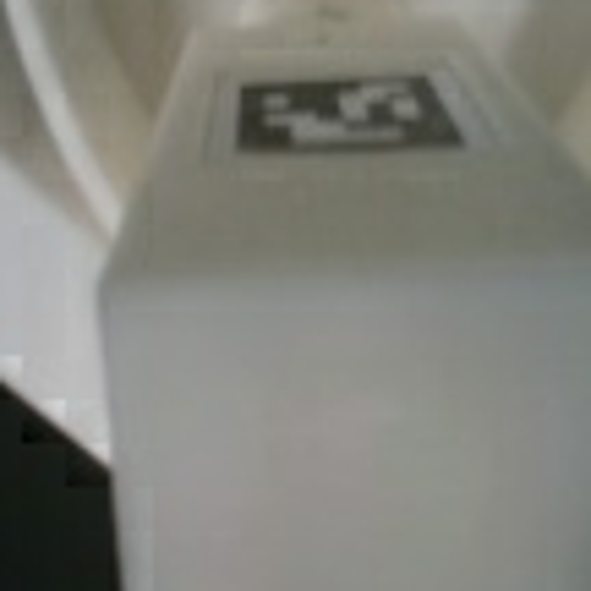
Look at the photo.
Please estimate how far the spot at (51, 495) lies from the spot at (407, 8). Report lengths in centimetres. Number only.
9.3
How far does the camera sit from the spot at (35, 352) in centimetres? Number only.
13.2
depth of the spot at (24, 517)
Report lengths in centimetres. Number only.
17.9
Camera-to-spot at (51, 495) range in centimetres? Number only.
17.7
The spot at (155, 396) and the spot at (407, 8): which is further from the camera?
spot at (407, 8)
From this vantage point, how far off is the spot at (533, 41) in centimetres? Number only.
13.8
Tell me the distance from the viewpoint to the spot at (35, 331). Report lengths in centimetres. Number only.
13.1
